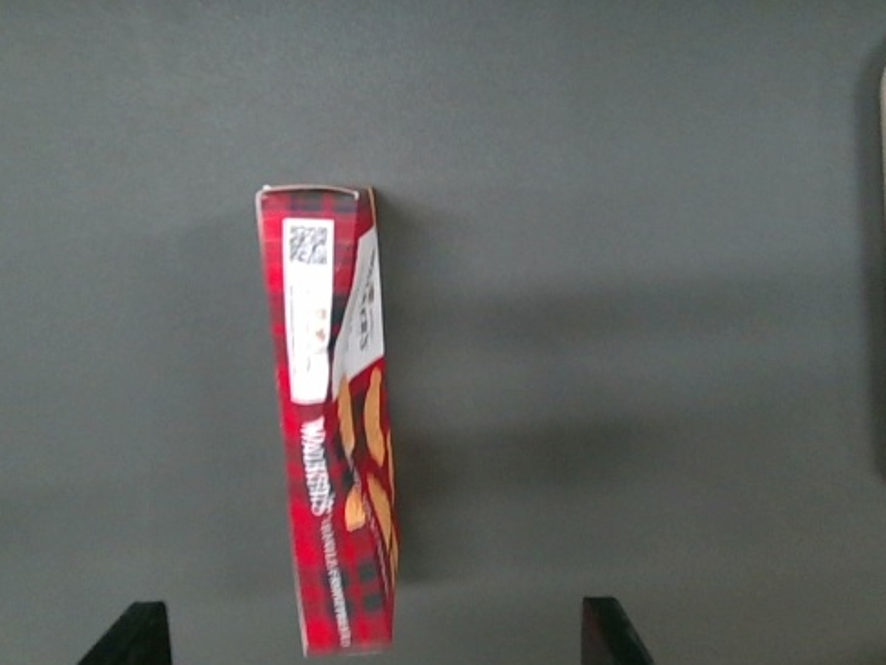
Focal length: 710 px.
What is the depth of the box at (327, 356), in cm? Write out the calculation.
Real size ≈ 20.8 cm
Edges: (314, 187), (351, 649)
Size in pixels = √((351 - 314)² + (649 - 187)²) = 463 px
Depth = focal length · real size / size in pixels = 710 · 20.8 / 463 = 31.9 cm
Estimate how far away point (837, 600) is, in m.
0.435
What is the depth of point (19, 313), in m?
0.387
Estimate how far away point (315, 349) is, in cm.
28.6
